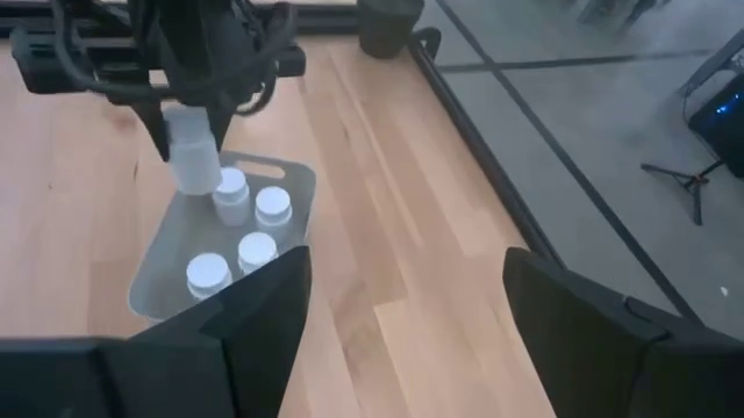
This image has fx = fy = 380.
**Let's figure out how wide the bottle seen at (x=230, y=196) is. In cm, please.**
3.8 cm

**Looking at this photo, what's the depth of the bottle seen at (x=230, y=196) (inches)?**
It's roughly 16.1 in from the lens.

